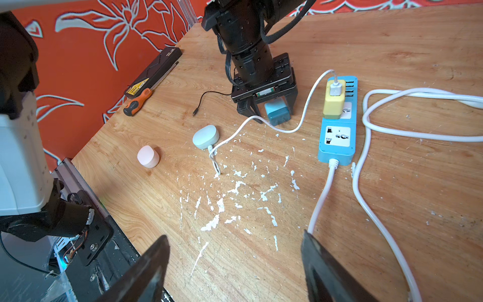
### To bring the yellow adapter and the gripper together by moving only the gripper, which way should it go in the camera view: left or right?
right

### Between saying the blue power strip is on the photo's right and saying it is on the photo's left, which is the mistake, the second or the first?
the second

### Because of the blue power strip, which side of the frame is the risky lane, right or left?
right

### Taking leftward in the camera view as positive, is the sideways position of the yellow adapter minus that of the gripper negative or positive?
negative

